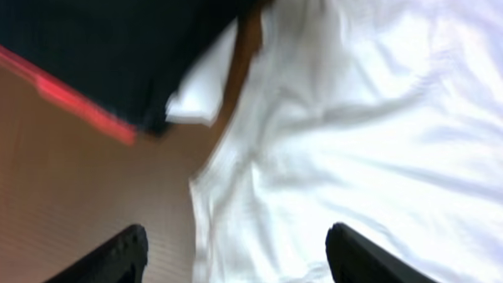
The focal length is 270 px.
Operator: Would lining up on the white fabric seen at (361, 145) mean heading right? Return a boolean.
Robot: True
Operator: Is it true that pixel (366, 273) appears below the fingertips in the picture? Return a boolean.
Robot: True
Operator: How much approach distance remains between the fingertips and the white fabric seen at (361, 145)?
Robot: Around 0.186 m
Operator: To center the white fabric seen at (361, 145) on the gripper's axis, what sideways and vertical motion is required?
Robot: Right: 0.131 m and down: 0.058 m
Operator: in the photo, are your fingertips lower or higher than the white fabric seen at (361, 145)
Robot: Lower
